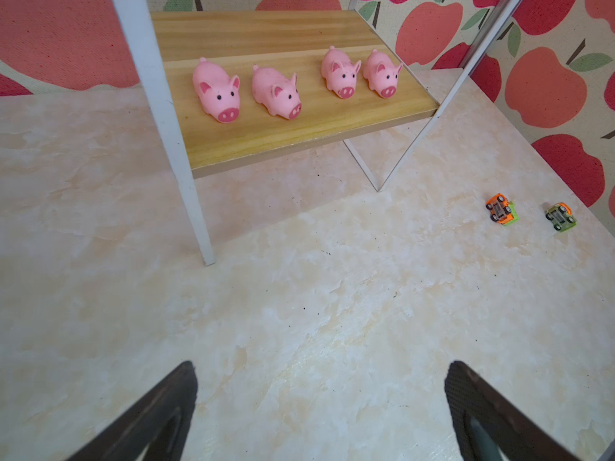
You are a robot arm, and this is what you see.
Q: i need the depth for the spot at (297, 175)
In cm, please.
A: ~41.7 centimetres.
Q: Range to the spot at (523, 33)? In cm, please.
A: ~58.4 centimetres.
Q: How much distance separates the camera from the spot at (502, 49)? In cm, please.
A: ~63.2 centimetres.
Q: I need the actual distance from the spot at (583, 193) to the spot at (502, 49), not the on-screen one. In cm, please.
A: ~39.3 centimetres.
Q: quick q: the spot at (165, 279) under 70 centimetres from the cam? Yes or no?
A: Yes.
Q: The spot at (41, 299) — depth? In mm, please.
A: ~286 millimetres.
